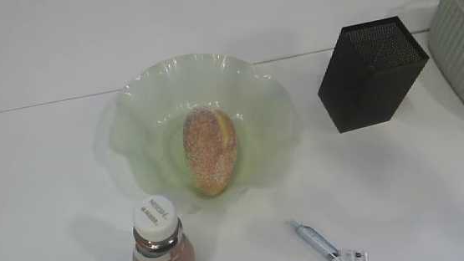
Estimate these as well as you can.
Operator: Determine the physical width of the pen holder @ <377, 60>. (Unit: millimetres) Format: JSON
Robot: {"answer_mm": 96}
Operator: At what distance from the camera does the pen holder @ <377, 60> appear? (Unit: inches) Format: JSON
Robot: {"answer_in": 17.6}
